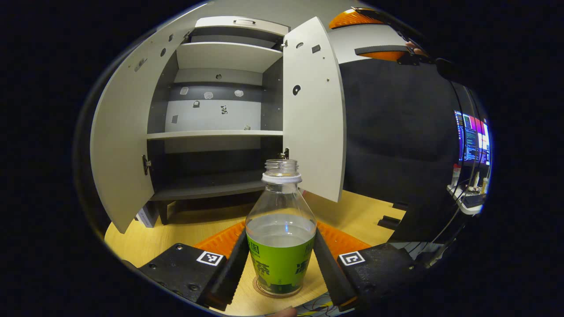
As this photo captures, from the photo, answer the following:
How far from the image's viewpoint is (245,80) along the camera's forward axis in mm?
626

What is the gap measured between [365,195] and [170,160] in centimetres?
135.2

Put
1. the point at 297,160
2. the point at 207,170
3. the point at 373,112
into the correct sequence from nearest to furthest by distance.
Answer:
1. the point at 297,160
2. the point at 207,170
3. the point at 373,112

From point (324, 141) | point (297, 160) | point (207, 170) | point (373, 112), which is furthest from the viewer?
point (373, 112)

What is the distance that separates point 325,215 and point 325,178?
0.23 metres

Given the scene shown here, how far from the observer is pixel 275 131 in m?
0.47

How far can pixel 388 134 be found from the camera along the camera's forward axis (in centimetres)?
94.4

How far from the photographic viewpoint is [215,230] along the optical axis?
0.37 meters

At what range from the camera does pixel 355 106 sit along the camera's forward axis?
867 millimetres

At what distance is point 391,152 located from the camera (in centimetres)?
97.2

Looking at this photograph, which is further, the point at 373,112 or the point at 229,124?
the point at 373,112

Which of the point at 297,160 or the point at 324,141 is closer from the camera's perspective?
the point at 324,141

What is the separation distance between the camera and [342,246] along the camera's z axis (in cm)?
8.3

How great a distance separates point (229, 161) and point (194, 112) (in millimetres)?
324

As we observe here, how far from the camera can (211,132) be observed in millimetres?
361

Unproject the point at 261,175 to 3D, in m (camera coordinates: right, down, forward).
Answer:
(-0.084, 0.071, 0.607)

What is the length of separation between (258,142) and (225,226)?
0.47 m

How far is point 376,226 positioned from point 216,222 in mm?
551

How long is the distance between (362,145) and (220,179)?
96.2 cm

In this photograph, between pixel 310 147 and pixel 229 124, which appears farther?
pixel 229 124

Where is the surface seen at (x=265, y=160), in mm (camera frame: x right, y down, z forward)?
(-76, -4, 663)

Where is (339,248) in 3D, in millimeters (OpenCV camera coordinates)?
(45, 76, 81)

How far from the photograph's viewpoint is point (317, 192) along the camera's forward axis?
0.35 m
